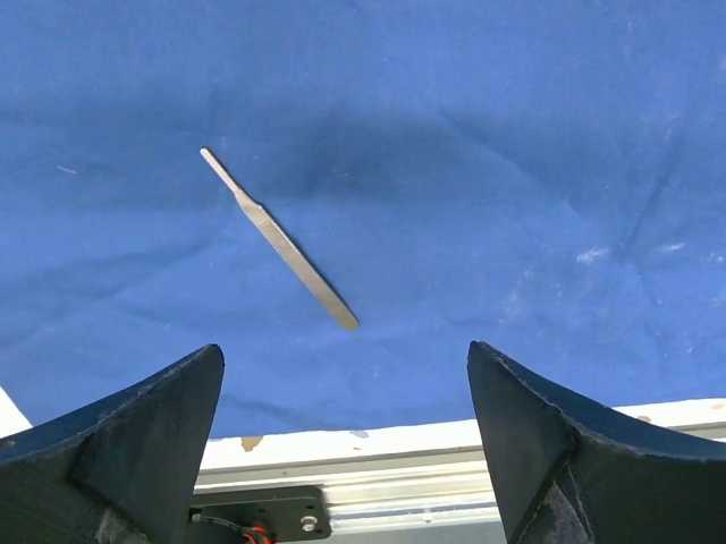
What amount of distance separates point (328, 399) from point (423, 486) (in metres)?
0.132

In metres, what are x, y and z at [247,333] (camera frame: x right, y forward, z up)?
(-0.072, 0.260, -0.034)

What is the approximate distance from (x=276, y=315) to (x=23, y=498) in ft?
0.630

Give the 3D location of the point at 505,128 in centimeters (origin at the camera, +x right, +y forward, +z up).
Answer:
(6.0, 19.5, 6.5)

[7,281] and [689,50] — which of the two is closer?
[689,50]

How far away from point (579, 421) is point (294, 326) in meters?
0.195

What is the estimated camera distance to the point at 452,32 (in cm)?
17.3

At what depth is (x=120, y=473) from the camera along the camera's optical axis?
8.4 centimetres

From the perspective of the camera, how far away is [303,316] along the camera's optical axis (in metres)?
0.253

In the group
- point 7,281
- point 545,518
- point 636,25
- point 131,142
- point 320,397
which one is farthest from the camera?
point 320,397

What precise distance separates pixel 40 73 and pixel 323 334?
179mm

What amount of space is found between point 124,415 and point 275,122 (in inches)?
5.54

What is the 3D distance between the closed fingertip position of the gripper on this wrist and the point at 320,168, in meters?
0.093

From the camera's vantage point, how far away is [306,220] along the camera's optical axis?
0.716 ft

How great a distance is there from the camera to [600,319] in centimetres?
26.1

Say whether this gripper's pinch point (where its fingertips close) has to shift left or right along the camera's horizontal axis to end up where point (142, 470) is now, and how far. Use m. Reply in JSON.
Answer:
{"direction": "left", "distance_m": 0.040}

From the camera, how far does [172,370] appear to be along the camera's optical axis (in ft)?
0.378

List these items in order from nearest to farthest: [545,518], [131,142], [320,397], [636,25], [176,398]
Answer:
[545,518]
[176,398]
[636,25]
[131,142]
[320,397]

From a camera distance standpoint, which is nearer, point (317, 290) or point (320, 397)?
point (317, 290)

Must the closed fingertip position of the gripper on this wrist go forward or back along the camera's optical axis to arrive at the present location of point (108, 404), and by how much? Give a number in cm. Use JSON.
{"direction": "back", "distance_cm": 5.6}

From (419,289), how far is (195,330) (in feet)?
0.432

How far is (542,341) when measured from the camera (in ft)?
0.886

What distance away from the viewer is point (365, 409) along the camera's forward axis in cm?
30.2

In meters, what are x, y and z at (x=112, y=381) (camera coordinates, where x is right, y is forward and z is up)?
(-0.164, 0.279, -0.067)

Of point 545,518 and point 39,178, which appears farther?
point 39,178

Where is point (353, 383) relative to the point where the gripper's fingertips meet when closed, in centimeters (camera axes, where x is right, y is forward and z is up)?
(-0.3, 13.8, -4.5)

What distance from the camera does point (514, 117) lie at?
0.193 metres
